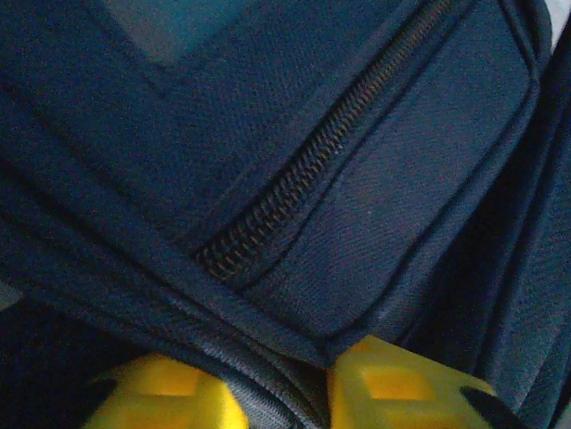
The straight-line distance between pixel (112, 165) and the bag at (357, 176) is 2.2 inches.
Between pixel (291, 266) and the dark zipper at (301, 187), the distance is 0.7 inches.
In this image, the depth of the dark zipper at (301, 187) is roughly 3.2 inches.
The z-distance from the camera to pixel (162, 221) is 2.7 inches.
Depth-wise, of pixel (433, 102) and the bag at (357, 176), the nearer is the bag at (357, 176).
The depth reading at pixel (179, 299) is 2.6 inches.
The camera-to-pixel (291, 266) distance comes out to 3.0 inches.
